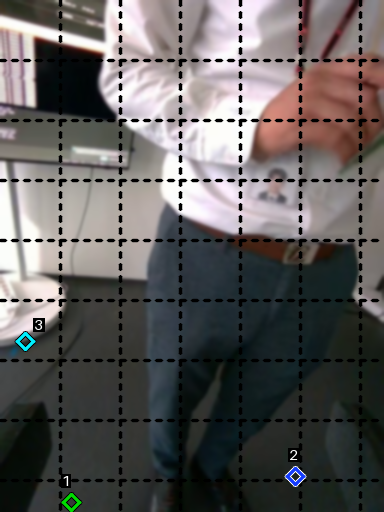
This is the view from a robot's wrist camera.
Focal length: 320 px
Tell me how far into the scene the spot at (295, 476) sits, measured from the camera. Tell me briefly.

I'd say 1.104 m.

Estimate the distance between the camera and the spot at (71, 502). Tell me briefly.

Somewhere near 0.944 m.

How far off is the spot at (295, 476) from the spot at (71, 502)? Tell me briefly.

Approximately 0.751 m.

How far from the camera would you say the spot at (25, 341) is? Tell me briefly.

The spot at (25, 341) sits about 1.466 m away.

